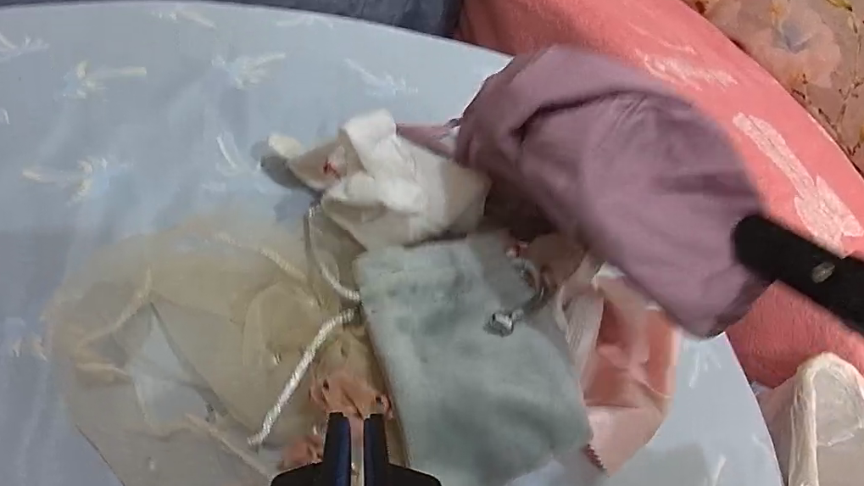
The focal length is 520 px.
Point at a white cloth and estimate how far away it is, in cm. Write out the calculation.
Location: (390, 191)
Edge pixels: (343, 227), (402, 139)
Size in pixels = sqrt((402 - 343)**2 + (227 - 139)**2) = 106 px
True size ~ 4.1 cm
Depth = focal length * true size / size in pixels = 520 * 4.1 / 106 = 20.1 cm
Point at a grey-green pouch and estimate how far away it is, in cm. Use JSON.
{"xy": [488, 405], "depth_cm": 17.0}
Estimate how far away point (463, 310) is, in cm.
18.5
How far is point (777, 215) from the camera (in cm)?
36.5
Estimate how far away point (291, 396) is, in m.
0.17
